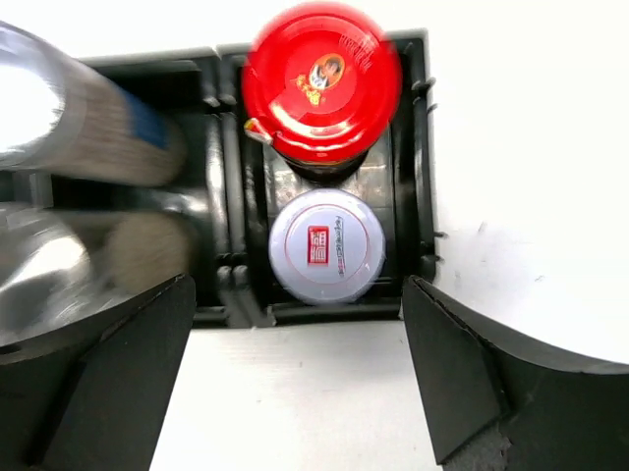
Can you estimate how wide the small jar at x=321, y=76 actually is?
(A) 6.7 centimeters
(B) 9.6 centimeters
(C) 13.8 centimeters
(A)
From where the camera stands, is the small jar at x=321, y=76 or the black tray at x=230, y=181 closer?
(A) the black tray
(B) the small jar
(B)
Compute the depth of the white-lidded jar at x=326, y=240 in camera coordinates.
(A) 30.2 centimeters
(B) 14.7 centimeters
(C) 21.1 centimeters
(C)
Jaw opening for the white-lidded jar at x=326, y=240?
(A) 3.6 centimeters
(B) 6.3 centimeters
(B)
